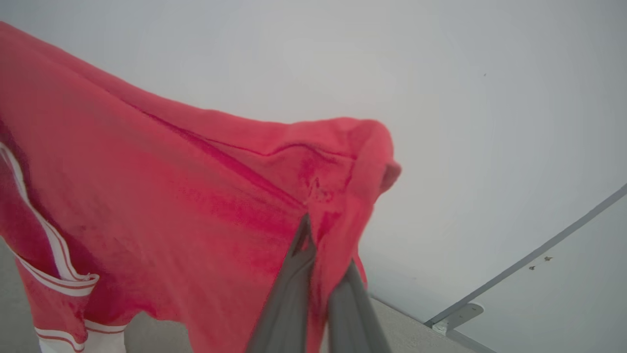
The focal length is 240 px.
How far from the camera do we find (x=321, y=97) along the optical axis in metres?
0.395

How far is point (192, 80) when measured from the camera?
1.511 feet

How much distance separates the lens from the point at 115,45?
0.477 metres

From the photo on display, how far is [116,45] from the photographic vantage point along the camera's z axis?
1.562 ft

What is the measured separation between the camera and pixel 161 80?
0.485 meters

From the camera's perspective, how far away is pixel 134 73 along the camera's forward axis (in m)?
0.499

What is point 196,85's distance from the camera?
1.517ft

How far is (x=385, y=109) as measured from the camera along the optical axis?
0.370 metres

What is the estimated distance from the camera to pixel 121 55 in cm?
48.5
